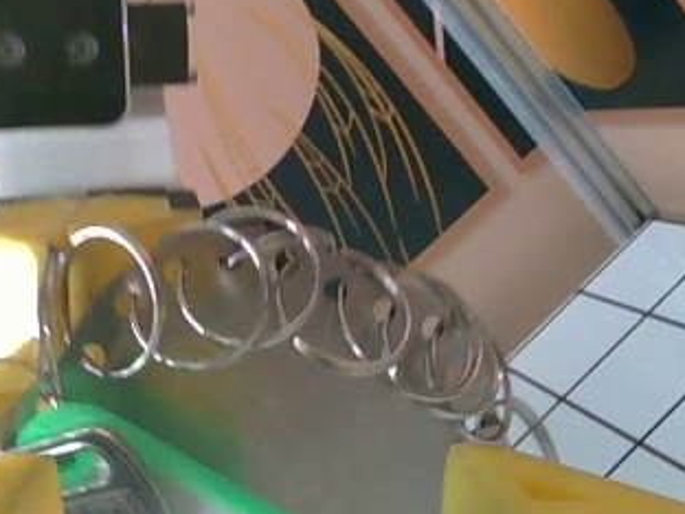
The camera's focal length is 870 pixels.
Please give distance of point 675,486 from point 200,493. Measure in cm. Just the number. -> 51.7
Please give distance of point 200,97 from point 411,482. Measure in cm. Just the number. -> 66.7
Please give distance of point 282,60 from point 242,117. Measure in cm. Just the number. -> 6.5
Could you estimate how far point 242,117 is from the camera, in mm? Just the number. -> 800
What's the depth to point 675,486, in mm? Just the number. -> 595
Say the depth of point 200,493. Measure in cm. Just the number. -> 14.5
